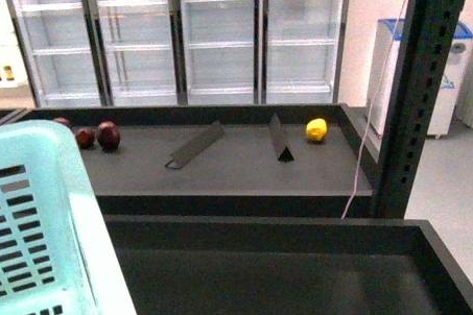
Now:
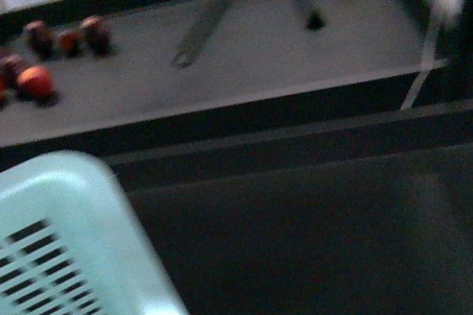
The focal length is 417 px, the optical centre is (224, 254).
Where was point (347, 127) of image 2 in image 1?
[288, 224]
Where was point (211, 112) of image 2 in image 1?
[183, 198]
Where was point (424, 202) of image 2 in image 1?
[344, 292]
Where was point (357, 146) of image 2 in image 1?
[297, 242]
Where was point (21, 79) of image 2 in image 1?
hidden
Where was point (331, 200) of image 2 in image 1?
[268, 280]
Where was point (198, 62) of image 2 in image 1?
[185, 168]
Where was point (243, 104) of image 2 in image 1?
[210, 197]
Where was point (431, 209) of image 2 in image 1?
[349, 298]
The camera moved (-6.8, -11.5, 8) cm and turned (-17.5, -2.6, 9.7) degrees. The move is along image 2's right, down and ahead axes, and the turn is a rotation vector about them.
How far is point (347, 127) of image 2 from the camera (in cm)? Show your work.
Match in image 1: (288, 224)
Lens distortion: small
Corrected for the turn = (288, 224) rotated by (17.5, 2.6, -9.7) degrees = (295, 75)
Disparity in x = 295 − 347 = -52 px
Pixels from centre = 295 − 224 = 71 px
Depth = (focal length × move right − pixels from centre × move ahead) ÷ disparity = (417 × (-6.8) − 71 × 8) ÷ (-52) = (-2835.6 − 568) ÷ (-52) = -3403.6 ÷ (-52) = 65.5 cm
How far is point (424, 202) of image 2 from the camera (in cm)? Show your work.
Match in image 1: (344, 292)
Lens distortion: small
Corrected for the turn = (344, 292) rotated by (17.5, 2.6, -9.7) degrees = (362, 140)
Disparity in x = 362 − 424 = -62 px
Pixels from centre = 362 − 224 = 138 px
Depth = (focal length × move right − pixels from centre × move ahead) ÷ disparity = (417 × (-6.8) − 138 × 8) ÷ (-62) = (-2835.6 − 1104) ÷ (-62) = -3939.6 ÷ (-62) = 63.5 cm
